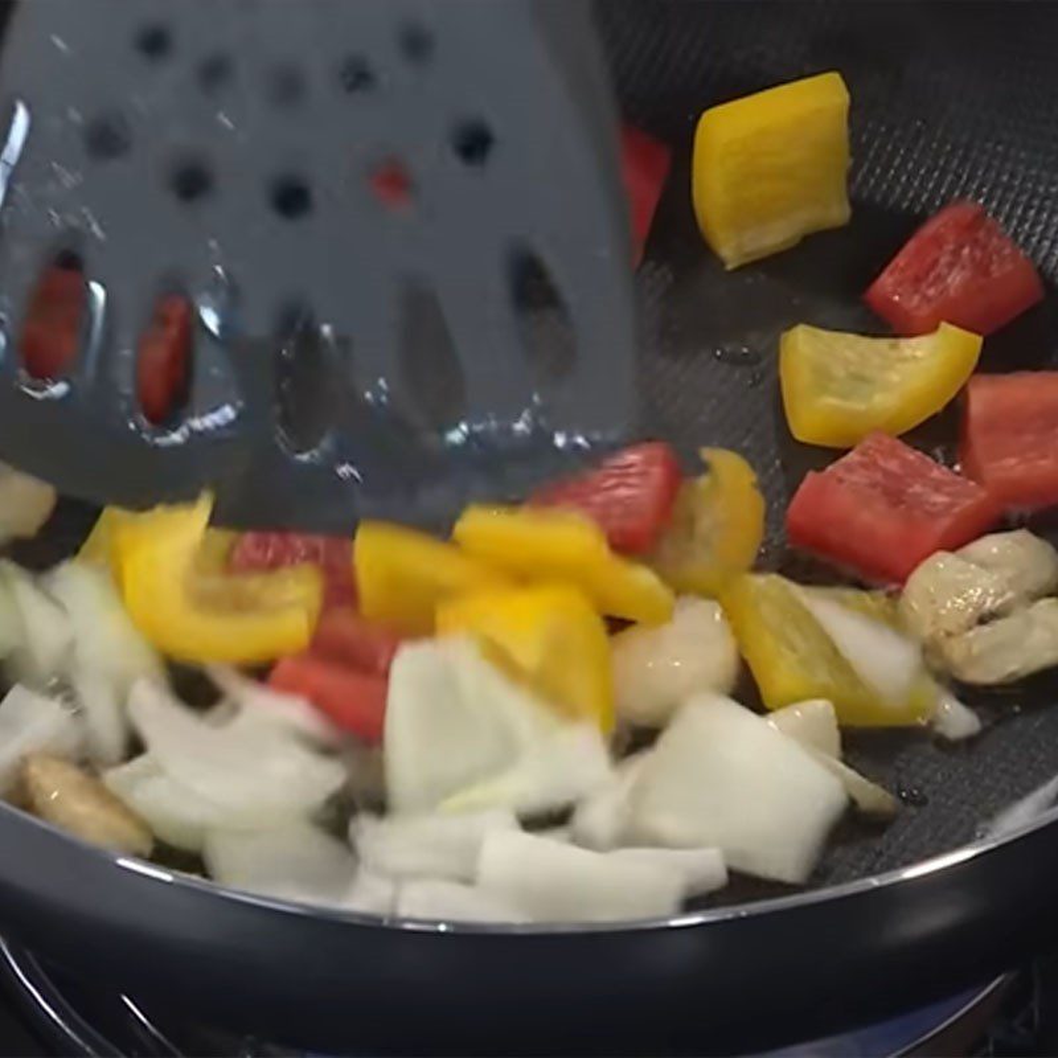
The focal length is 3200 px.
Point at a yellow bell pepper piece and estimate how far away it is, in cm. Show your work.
Position in the image: (564, 558)
Edges: (463, 516), (672, 603)
Size in the image = sqrt((672 - 463)^2 + (603 - 516)^2) = 226 px
Physical size: about 3.4 cm
Distance from the camera = focal length * physical size / size in the image = 3200 * 3.4 / 226 = 48.1 cm
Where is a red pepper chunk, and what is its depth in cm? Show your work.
Position in the image: (886, 511)
Edges: (786, 516), (997, 505)
Size in the image = sqrt((997 - 786)^2 + (516 - 505)^2) = 211 px
Physical size: about 3.4 cm
Distance from the camera = focal length * physical size / size in the image = 3200 * 3.4 / 211 = 51.6 cm
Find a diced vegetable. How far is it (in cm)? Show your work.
Position in the image: (234, 763)
Edges: (131, 716), (324, 800)
Size in the image = sqrt((324 - 131)^2 + (800 - 716)^2) = 210 px
Physical size: about 3.1 cm
Distance from the camera = focal length * physical size / size in the image = 3200 * 3.1 / 210 = 47.2 cm
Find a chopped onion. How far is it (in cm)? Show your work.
Position in the image: (735, 792)
Edges: (648, 758), (831, 827)
Size in the image = sqrt((831 - 648)^2 + (827 - 758)^2) = 196 px
Physical size: about 2.8 cm
Distance from the camera = focal length * physical size / size in the image = 3200 * 2.8 / 196 = 45.7 cm
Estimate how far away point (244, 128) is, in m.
0.419
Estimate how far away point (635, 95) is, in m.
0.589
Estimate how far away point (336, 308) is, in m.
0.430
